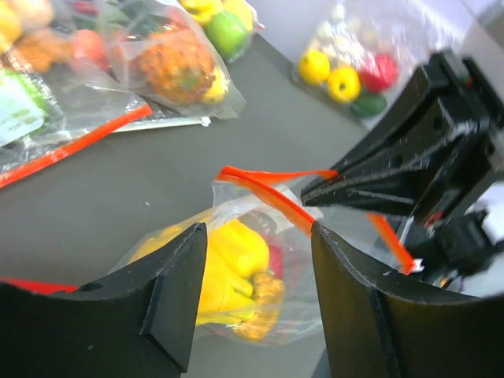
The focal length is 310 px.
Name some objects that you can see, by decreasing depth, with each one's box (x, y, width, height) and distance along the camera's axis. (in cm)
yellow toy fruit: [327, 65, 34, 38]; 66.7 cm
yellow toy fruit: [298, 50, 33, 36]; 66.3 cm
red toy tomato: [359, 54, 40, 39]; 63.9 cm
green toy fruit: [205, 10, 44, 51]; 58.3 cm
yellow toy fruit: [202, 67, 27, 38]; 46.2 cm
red toy tomato: [71, 29, 38, 43]; 43.2 cm
orange toy pineapple: [137, 22, 78, 84]; 40.5 cm
yellow toy fruit: [196, 249, 59, 76]; 22.0 cm

